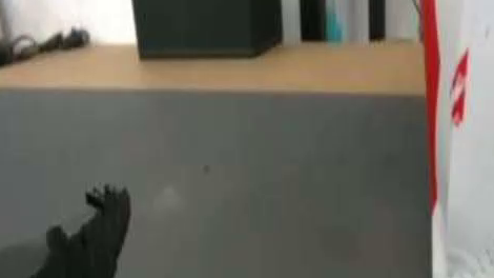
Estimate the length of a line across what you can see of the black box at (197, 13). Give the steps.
Actual size ≈ 22.9 cm
Edges: (135, 18), (280, 8)
Apparent size = √((280 - 135)² + (18 - 8)²) = 145 px
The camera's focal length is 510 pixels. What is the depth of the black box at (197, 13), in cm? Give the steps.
Depth = focal length × actual size / apparent size = 510 × 22.9 / 145 = 80.5 cm
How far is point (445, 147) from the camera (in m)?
0.239
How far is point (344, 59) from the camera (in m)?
0.718
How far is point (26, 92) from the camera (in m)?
0.691
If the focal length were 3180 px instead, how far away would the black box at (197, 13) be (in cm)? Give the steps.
Depth = focal length × actual size / apparent size = 3180 × 22.9 / 145 = 502.2 cm
